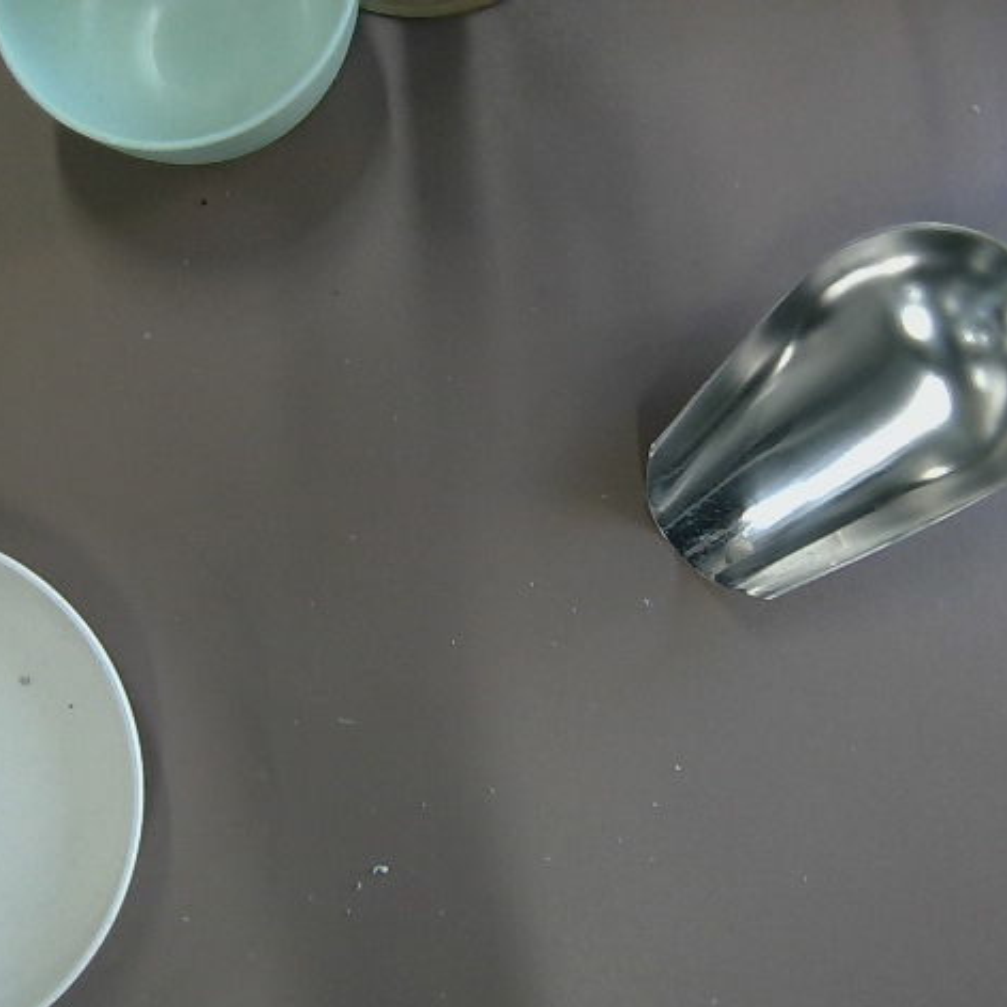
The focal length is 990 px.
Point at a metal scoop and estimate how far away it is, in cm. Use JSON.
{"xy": [899, 385], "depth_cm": 34.7}
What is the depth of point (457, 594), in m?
0.379
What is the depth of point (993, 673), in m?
0.362
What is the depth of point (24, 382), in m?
0.397
